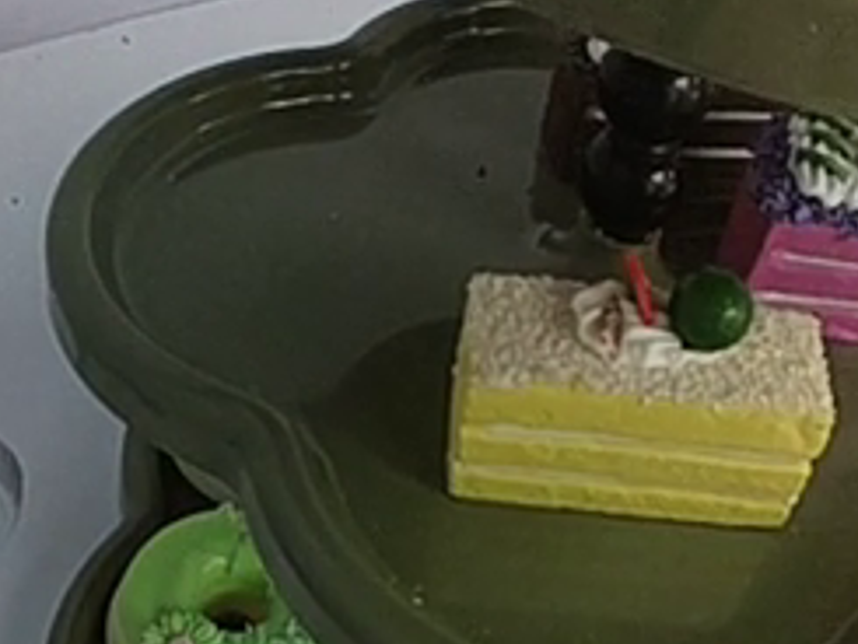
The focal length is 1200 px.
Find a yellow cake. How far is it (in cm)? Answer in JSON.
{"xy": [583, 407], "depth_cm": 19.6}
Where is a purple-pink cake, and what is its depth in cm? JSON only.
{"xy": [849, 232], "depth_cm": 23.2}
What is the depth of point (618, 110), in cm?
22.0
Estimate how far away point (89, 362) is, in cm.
22.5
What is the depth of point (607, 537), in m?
0.213
